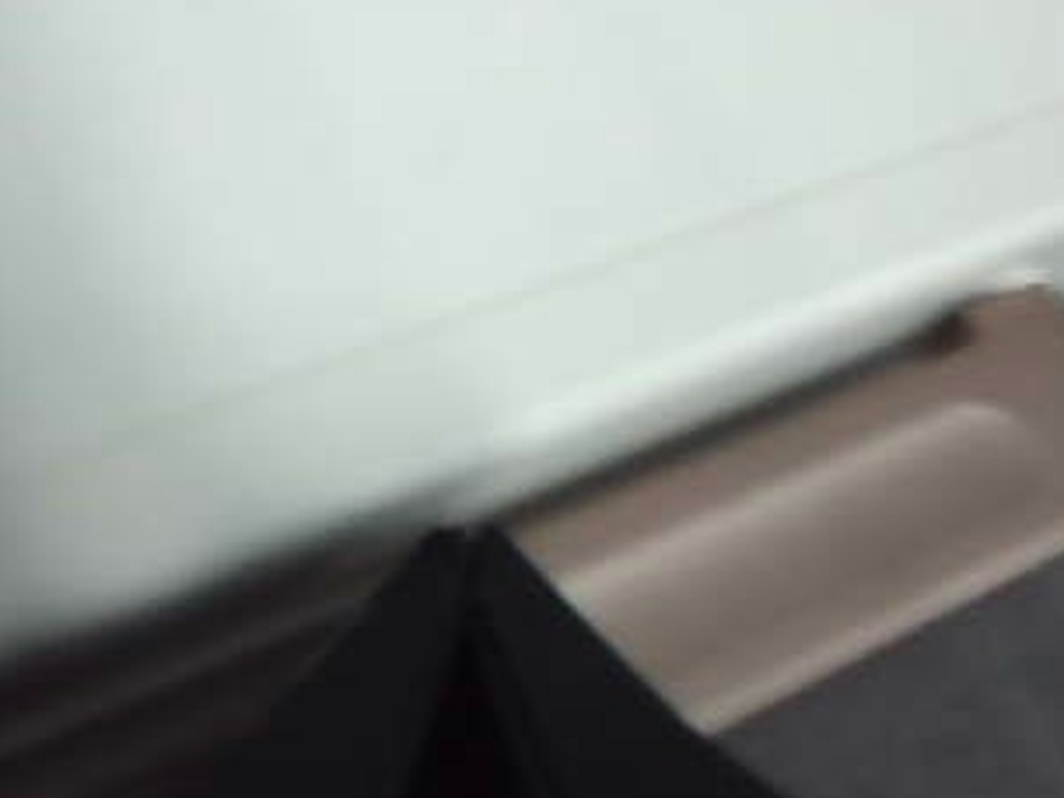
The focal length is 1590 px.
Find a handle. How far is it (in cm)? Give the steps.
Pixel: (862, 509)
Edges: (809, 405), (916, 629)
Span in the image = sqrt((916 - 809)^2 + (629 - 405)^2) = 248 px
Real span ≈ 2.3 cm
Distance from the camera = focal length * real span / span in the image = 1590 * 2.3 / 248 = 14.7 cm
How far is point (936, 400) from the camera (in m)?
0.158
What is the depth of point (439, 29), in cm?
14.9
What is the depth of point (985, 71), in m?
0.162
